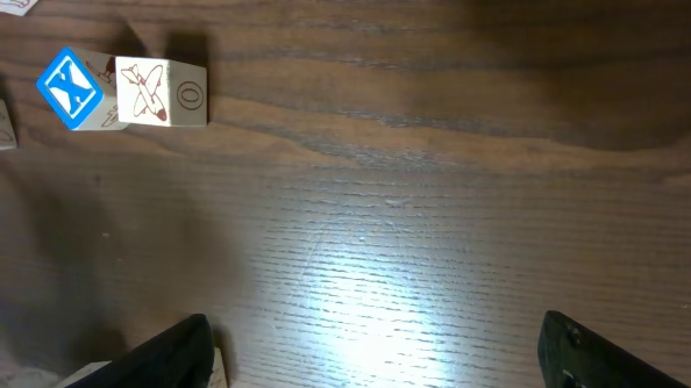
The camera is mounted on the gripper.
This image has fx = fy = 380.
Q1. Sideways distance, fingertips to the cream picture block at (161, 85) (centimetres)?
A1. Something like 9.5 centimetres left.

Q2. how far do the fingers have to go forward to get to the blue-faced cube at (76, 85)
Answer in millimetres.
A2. I'd say 116 millimetres.

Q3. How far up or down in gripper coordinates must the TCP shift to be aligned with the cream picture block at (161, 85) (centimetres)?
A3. It's 5.1 centimetres up.

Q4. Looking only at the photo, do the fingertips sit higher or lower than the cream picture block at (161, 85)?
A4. The fingertips are lower in the photo.

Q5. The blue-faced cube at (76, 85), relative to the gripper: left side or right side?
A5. Left, no doubt.

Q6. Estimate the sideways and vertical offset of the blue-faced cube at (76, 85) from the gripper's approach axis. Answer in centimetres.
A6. You'd move 14.2 centimetres left and 5.0 centimetres up.

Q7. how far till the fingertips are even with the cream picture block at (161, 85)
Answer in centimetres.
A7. Close to 10.6 centimetres.

